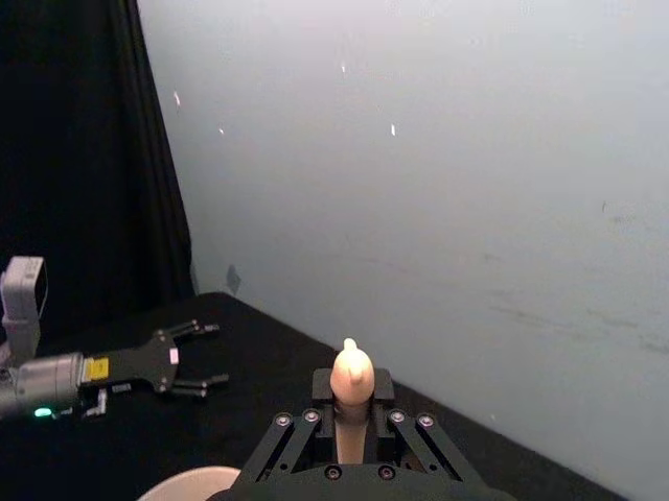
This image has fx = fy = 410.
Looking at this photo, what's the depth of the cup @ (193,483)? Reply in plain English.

That's 37.6 cm.

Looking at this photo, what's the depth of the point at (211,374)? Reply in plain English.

That's 66.2 cm.

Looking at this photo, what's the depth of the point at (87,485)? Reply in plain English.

That's 45.7 cm.

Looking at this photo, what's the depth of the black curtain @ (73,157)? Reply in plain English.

That's 90.9 cm.

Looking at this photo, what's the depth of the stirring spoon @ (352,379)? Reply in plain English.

That's 14.0 cm.

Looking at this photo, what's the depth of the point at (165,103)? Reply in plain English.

That's 96.0 cm.

